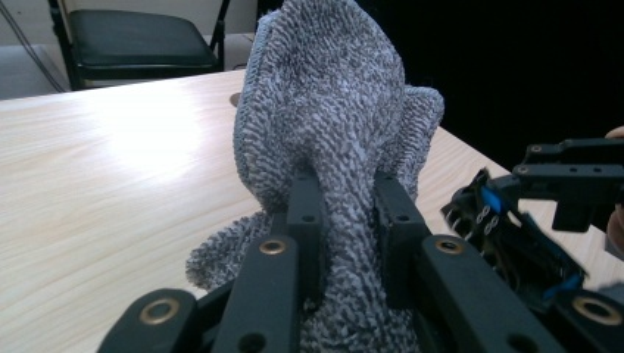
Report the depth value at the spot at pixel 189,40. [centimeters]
It's about 106.0 cm away.
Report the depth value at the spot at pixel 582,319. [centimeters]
It's about 5.3 cm away.
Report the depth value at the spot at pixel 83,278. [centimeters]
It's about 21.3 cm away.
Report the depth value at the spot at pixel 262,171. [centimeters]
It's about 10.3 cm away.
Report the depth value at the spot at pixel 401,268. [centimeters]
It's about 7.8 cm away.
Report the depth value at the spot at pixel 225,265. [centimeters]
It's about 11.2 cm away.
